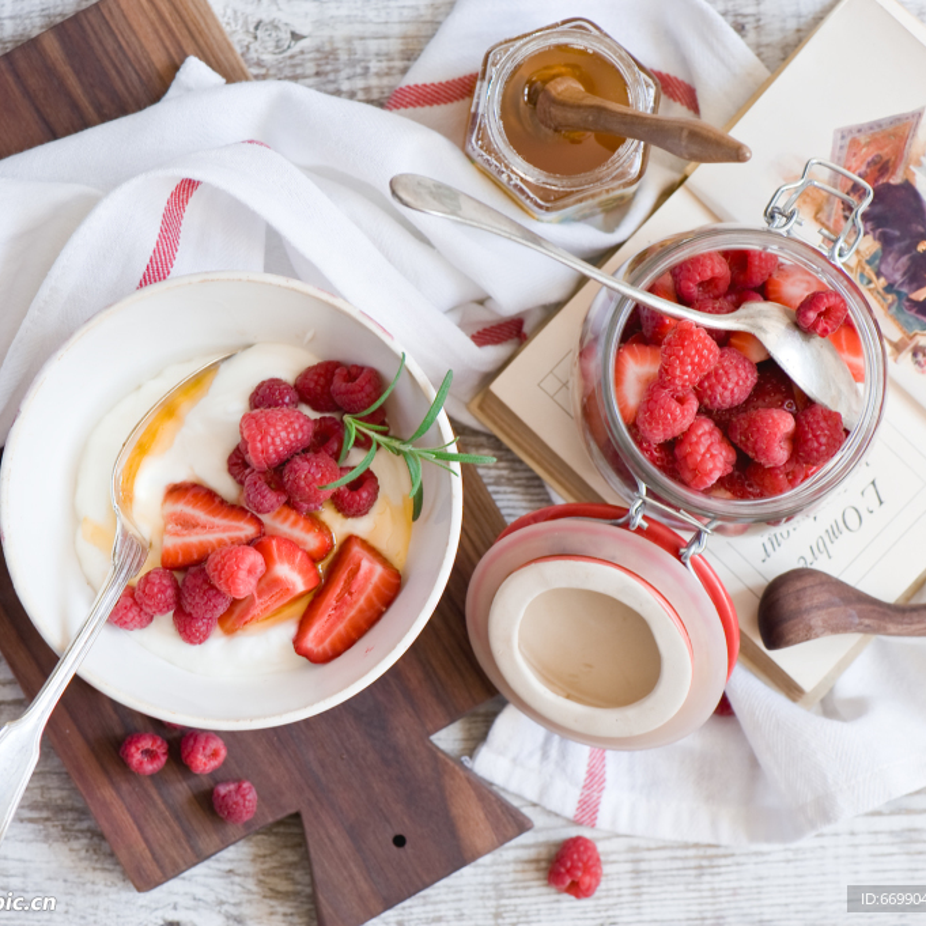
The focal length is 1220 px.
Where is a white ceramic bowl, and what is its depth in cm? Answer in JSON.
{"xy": [116, 378], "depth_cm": 46.0}
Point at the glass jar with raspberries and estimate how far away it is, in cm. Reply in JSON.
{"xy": [722, 382], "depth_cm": 44.7}
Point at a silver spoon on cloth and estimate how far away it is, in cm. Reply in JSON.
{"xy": [22, 736], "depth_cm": 42.5}
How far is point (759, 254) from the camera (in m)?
0.472
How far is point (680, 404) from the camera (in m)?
0.445
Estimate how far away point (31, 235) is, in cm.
48.4
